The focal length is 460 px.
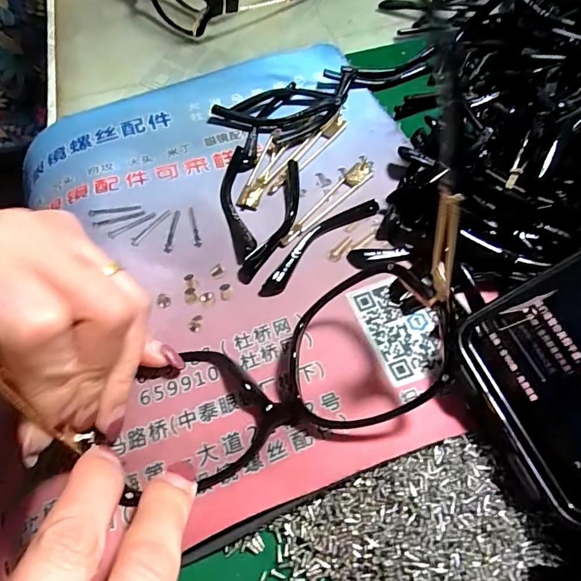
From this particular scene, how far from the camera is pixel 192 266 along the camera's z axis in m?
0.224

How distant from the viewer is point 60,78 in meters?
0.312

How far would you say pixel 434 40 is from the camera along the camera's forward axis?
30.4 centimetres

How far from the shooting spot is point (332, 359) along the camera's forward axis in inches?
7.80

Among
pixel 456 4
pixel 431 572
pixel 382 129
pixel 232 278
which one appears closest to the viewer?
pixel 431 572

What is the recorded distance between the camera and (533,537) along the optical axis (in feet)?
0.520

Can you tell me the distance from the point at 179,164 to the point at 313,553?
0.655ft

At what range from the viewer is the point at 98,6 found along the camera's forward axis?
1.173 ft

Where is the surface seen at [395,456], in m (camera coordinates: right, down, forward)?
(0.038, 0.061, 0.168)

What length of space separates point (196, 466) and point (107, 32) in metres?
0.319

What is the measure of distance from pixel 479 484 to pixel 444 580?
3.3cm

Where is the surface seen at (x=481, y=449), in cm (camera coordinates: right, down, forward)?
(7.1, 5.9, 17.2)

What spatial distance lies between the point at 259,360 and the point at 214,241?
0.066 metres

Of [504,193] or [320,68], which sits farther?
[320,68]

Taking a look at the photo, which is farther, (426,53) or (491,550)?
(426,53)

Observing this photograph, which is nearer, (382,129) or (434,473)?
(434,473)

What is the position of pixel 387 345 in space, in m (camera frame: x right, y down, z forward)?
(0.042, 0.024, 0.200)

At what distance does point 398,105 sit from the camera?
0.903ft

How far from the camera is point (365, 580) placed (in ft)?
0.513

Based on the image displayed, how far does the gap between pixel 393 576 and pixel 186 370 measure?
10.9 centimetres

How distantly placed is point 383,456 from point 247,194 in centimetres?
14.4

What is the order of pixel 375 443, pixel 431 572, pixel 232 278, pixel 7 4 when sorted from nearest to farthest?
pixel 431 572 → pixel 375 443 → pixel 232 278 → pixel 7 4

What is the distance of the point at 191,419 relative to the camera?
18.9 centimetres
